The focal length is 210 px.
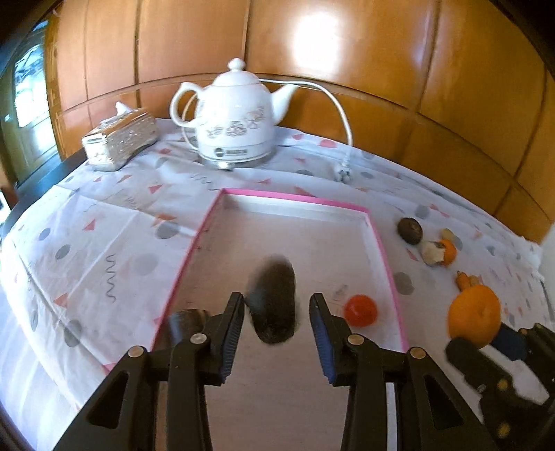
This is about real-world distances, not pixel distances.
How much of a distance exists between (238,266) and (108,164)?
392 millimetres

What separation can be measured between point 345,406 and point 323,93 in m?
0.505

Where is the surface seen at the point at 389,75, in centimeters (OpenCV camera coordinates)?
(23.3, -33.9, 28.8)

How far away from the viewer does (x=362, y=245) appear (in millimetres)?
243

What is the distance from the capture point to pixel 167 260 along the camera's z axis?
0.205m

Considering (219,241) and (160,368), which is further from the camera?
(219,241)

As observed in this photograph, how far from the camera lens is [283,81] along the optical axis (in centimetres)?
36.5

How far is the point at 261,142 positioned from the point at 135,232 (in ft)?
0.805

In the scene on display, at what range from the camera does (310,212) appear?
26.6cm

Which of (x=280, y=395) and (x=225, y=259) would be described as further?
(x=225, y=259)

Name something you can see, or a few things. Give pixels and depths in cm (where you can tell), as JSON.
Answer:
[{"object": "dark round fruit", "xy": [410, 230], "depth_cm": 25.5}, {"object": "small carrot", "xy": [465, 280]}, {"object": "red tomato", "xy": [361, 309], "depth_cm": 16.0}, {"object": "pink-rimmed tray", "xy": [378, 243], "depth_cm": 21.8}, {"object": "white kettle", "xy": [236, 118], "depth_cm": 28.8}, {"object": "dark oblong fruit", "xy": [274, 302]}]

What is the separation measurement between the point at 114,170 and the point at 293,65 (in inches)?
17.35

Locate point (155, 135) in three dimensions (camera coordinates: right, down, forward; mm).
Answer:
(-302, -266, 425)

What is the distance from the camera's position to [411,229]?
0.255 metres

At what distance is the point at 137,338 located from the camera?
0.141 meters

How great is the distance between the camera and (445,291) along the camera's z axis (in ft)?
0.694

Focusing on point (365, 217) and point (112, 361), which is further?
point (365, 217)

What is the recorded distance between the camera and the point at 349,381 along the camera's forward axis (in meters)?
0.062
